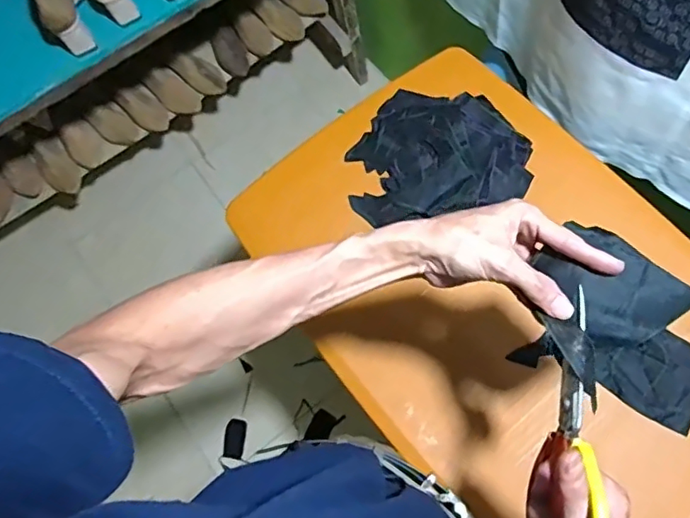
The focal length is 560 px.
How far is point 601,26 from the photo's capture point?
681mm

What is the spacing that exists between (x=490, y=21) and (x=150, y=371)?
866mm

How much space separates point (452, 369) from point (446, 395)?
0.034m

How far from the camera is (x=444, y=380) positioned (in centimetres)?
74.1

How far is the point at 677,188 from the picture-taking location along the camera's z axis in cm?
83.1

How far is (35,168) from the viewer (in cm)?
159.0

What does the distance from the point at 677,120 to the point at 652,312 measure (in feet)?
1.444

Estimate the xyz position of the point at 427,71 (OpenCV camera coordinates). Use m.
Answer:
(0.137, -0.305, 0.892)

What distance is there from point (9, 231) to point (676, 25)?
1844 millimetres

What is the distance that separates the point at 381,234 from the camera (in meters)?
0.435

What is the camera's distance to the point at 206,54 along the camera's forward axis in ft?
5.235

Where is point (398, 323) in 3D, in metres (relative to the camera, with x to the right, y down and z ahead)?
(0.076, 0.086, 0.758)

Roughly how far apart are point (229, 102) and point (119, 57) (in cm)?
67.0

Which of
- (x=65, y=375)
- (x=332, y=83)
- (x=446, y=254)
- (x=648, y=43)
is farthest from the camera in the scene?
(x=332, y=83)

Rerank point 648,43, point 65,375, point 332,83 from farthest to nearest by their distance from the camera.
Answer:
point 332,83 → point 648,43 → point 65,375

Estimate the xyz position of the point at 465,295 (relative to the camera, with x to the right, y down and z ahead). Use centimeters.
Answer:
(16.4, 4.9, 74.1)

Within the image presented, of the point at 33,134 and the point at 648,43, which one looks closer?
the point at 648,43

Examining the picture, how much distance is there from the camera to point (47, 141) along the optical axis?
5.175ft

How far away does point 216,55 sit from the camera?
158.8 cm

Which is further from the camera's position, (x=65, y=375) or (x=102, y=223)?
(x=102, y=223)

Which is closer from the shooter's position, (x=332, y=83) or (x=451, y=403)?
(x=451, y=403)

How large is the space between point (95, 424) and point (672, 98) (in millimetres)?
744

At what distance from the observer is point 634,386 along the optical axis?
694 mm
